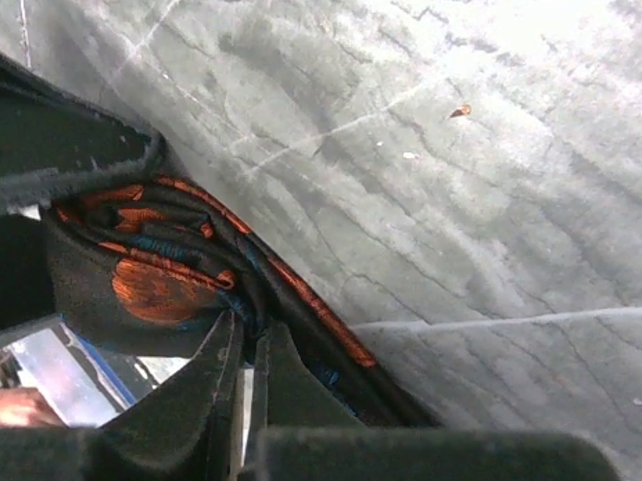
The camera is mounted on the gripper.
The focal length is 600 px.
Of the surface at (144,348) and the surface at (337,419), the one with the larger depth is the surface at (144,348).
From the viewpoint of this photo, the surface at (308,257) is 13.1 cm away.
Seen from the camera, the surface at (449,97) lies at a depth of 8.4 cm.
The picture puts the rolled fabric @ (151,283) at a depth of 13.6 cm.
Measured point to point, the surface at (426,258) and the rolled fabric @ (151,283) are 6.5 cm apart.
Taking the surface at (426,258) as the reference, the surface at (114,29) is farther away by 3.1 cm.
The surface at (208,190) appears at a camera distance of 14.6 cm.
